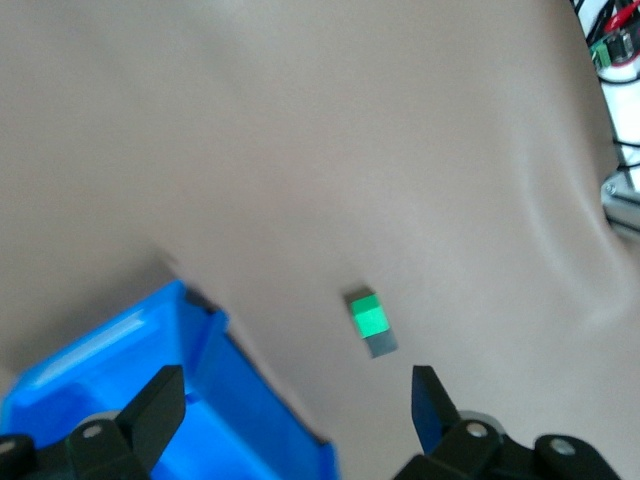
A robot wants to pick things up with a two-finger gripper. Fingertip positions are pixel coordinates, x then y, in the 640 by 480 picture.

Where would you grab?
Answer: [[353, 335], [395, 317]]

